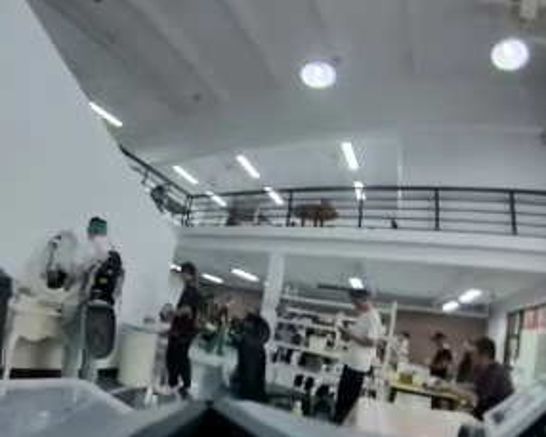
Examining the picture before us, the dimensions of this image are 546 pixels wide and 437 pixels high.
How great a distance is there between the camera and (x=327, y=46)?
5.378 m

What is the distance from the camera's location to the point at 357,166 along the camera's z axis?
8411 millimetres

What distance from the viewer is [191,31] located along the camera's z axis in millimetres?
5141

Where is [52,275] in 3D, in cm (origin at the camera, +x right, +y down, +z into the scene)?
(-212.4, 51.8, 222.7)

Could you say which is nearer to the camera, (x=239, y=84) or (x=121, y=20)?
(x=121, y=20)

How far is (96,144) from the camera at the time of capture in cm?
283.2

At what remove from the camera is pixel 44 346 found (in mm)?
1862

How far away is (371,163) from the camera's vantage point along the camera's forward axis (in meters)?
8.136

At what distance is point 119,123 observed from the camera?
7436mm

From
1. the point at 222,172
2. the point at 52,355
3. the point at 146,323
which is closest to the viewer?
the point at 52,355

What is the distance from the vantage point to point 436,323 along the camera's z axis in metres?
6.513

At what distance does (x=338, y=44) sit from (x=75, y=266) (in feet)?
18.723

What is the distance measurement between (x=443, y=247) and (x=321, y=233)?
191.1 centimetres

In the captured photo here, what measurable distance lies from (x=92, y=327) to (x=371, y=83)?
6.578m

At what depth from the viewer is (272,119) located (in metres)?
6.729

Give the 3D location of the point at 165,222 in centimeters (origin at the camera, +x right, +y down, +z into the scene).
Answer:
(-153.6, 3.1, 394.1)

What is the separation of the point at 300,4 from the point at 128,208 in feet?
14.815

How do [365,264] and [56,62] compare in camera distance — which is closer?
[56,62]

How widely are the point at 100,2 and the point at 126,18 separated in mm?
595

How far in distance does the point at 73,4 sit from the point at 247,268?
724.7cm

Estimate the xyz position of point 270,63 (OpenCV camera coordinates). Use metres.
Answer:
(0.039, -3.229, 5.848)

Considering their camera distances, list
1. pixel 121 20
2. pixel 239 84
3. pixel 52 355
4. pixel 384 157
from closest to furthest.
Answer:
1. pixel 52 355
2. pixel 121 20
3. pixel 239 84
4. pixel 384 157

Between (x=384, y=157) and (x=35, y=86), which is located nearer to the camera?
(x=35, y=86)
